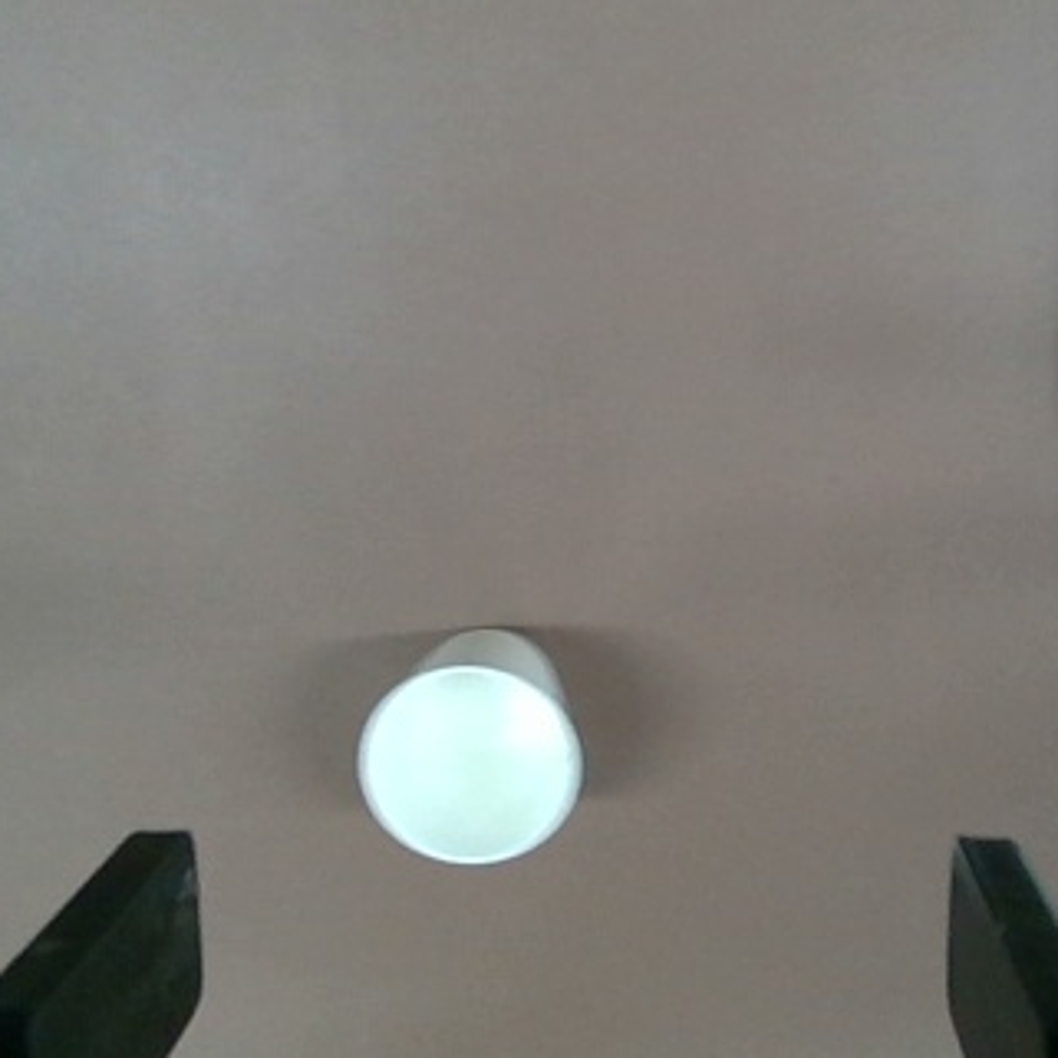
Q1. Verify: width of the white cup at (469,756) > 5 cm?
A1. yes

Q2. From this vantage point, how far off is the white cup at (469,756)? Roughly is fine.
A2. around 47 cm

